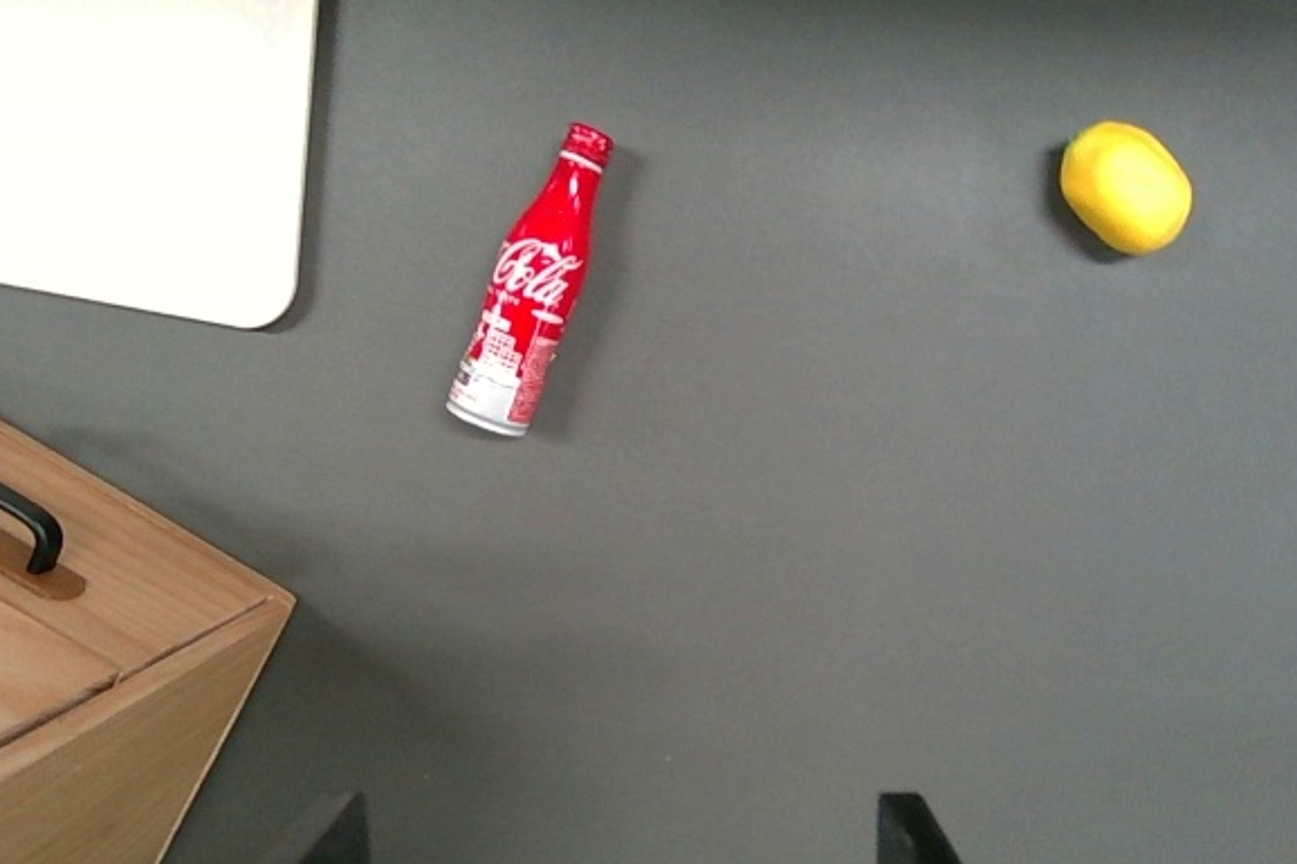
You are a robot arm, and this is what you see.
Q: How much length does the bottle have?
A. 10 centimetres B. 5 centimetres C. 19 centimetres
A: C.
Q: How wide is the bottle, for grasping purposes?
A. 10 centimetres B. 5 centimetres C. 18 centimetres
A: B.
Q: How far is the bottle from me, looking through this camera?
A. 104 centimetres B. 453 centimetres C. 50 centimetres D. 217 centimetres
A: C.
